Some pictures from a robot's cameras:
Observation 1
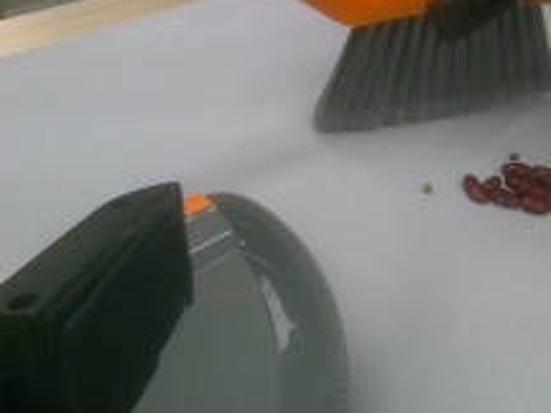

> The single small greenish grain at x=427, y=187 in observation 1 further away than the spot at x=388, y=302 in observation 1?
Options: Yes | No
Yes
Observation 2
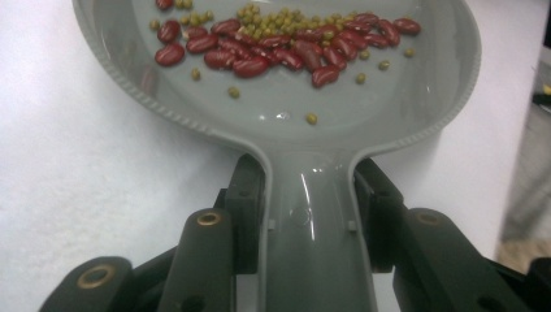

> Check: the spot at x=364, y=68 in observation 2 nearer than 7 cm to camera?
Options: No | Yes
No
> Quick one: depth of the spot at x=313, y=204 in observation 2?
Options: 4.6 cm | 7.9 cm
7.9 cm
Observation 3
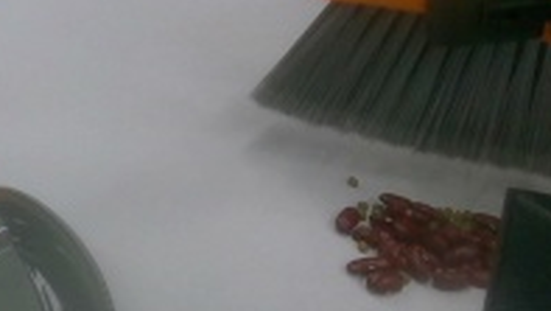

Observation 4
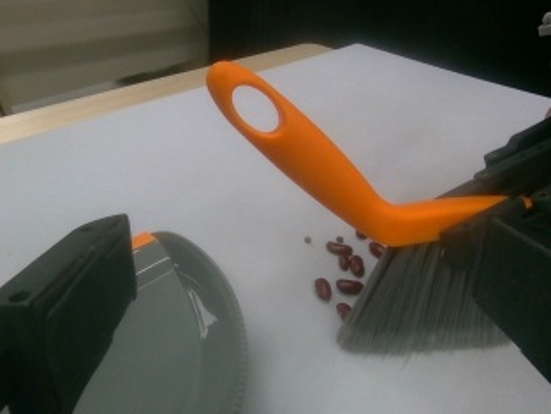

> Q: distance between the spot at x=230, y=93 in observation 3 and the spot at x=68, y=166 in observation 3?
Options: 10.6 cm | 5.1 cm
10.6 cm
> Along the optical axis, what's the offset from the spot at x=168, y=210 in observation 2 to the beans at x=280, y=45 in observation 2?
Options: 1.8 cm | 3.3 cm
3.3 cm
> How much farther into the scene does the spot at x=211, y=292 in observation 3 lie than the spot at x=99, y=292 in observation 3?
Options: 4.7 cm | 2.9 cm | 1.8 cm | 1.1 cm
4.7 cm
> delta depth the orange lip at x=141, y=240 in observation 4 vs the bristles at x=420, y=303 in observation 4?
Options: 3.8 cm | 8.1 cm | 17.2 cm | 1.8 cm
3.8 cm
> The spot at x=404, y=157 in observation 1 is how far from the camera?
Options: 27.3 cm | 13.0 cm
27.3 cm
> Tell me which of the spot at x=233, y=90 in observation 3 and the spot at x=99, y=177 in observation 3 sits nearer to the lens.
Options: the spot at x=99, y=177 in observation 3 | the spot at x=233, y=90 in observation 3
the spot at x=99, y=177 in observation 3
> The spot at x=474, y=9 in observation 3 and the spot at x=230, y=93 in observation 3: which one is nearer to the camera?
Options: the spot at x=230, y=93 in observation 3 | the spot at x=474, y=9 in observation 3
the spot at x=474, y=9 in observation 3
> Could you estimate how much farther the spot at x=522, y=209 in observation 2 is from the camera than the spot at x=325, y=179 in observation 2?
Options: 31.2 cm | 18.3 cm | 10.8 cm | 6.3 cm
18.3 cm
